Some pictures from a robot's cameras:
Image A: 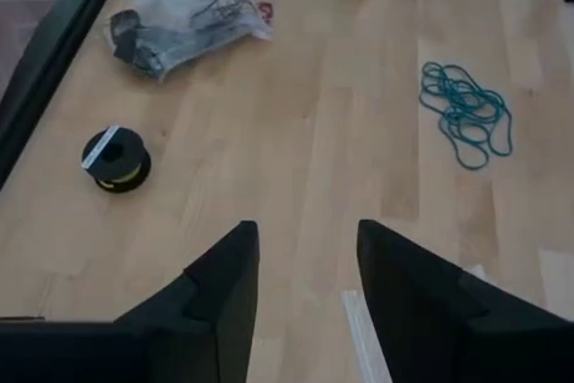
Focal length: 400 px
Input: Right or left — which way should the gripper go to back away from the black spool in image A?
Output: right
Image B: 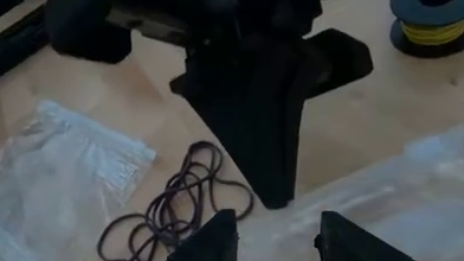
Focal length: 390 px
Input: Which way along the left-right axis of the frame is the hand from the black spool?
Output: left
